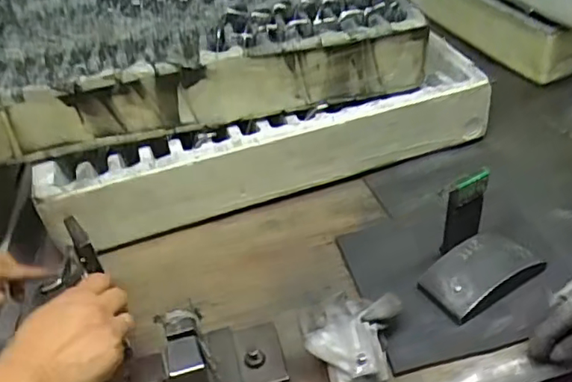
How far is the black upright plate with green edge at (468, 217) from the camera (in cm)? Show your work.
Endpoints: (486, 168), (441, 255)
True size ≈ 9.4 cm
Apparent size = √((486 − 441)² + (255 − 168)²) = 98 px
Focal length ≈ 560 px
Depth = focal length × true size ÷ apparent size = 560 × 9.4 ÷ 98 = 53.7 cm
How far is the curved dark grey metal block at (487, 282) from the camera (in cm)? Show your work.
Endpoints: (435, 301), (521, 245)
True size ≈ 10.0 cm
Apparent size = √((521 − 435)² + (301 − 245)²) = 103 px
Depth = focal length × true size ÷ apparent size = 560 × 10.0 ÷ 103 = 54.4 cm
